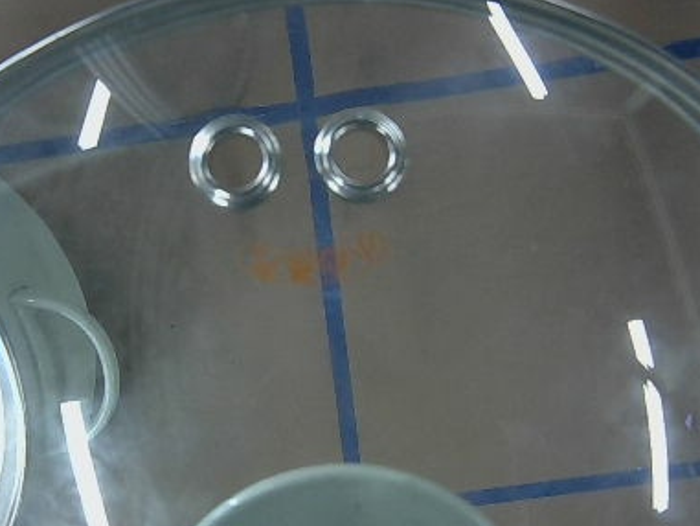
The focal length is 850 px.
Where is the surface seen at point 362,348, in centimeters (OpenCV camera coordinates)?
(0.7, 4.7, 46.4)

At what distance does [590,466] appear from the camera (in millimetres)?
544

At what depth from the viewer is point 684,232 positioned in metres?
0.395

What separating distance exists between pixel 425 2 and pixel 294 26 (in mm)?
283

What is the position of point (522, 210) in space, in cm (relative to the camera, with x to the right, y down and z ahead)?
(9.3, -2.8, 47.0)

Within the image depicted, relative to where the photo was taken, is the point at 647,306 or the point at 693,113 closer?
the point at 693,113

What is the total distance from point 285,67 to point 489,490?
0.841 ft

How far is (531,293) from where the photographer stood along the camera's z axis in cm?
46.4

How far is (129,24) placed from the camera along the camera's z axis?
17.2 cm

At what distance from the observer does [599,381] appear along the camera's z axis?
20.46 inches

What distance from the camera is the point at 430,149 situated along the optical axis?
0.474 m

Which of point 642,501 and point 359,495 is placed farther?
point 642,501

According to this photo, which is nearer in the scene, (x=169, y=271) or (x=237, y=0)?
(x=237, y=0)

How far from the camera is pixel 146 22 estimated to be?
0.172 m

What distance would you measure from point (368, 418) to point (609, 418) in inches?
6.12

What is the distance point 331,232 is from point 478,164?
0.101 meters

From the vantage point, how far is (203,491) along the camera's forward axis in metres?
0.425

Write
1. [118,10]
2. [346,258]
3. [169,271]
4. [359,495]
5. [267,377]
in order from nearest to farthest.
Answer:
[359,495]
[118,10]
[169,271]
[346,258]
[267,377]

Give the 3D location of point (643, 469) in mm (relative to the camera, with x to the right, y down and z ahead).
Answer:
(176, 125, 519)

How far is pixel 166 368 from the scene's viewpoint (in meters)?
0.436

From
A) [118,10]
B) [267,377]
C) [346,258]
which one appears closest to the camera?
[118,10]

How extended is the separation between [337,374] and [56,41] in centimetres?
30.1

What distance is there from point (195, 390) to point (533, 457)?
7.83 inches
